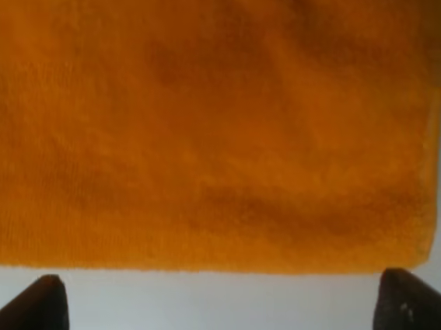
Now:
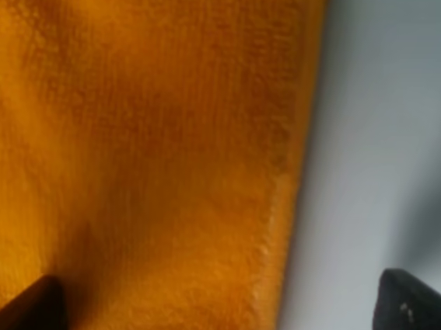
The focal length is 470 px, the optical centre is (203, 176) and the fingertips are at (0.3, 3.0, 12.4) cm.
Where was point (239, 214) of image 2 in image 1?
[409, 119]
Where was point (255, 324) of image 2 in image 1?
[424, 195]
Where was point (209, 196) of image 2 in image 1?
[389, 105]
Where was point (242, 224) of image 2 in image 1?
[411, 126]
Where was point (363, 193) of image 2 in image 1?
out of view
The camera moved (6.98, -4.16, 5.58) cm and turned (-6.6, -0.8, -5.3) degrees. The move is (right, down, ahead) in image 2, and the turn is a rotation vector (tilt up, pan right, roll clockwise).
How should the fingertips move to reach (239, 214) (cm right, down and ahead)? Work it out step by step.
Match in image 1: (409, 119)
Lens distortion: small
Corrected for the turn = (409, 119) rotated by (6.6, 0.8, 5.3) degrees = (428, 83)
Shift in x = 428 - 239 = 189 px
Pixels from centre = 428 - 203 = 225 px
Depth = (focal length · move right - pixels from centre · move ahead) / shift = (470 · 6.98 - 225 · 5.58) / 189 = (3280.6 - 1255.5) / 189 = 2025.1 / 189 = 10.7 cm
Right of the camera = (x - centre x) · depth / focal length = (239 - 203) · 10.7 / 470 = 0.8 cm
Down from the camera = (y - centre y) · depth / focal length = (214 - 176) · 10.7 / 470 = 0.9 cm
Offset = (right, down, depth) - fingertips = (0.8, 0.9, 10.7) - (0.3, 3.0, 12.4) = (0.5, -2.1, -1.7) cm
Would the fingertips close on that exact spot? no
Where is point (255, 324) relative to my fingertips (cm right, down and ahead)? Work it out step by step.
Match in image 1: (424, 195)
Lens distortion: small
Corrected for the turn = (424, 195) rotated by (6.6, 0.8, 5.3) degrees = (432, 162)
Shift in x = 432 - 255 = 177 px
Pixels from centre = 432 - 203 = 229 px
Depth = (focal length · move right - pixels from centre · move ahead) / shift = (470 · 6.98 - 229 · 5.58) / 177 = (3280.6 - 1277.82) / 177 = 2002.78 / 177 = 11.3 cm
Right of the camera = (x - centre x) · depth / focal length = (255 - 203) · 11.3 / 470 = 1.3 cm
Down from the camera = (y - centre y) · depth / focal length = (324 - 176) · 11.3 / 470 = 3.6 cm
Offset = (right, down, depth) - fingertips = (1.3, 3.6, 11.3) - (0.3, 3.0, 12.4) = (1.0, 0.6, -1.1) cm
Would the fingertips close on that exact spot? yes
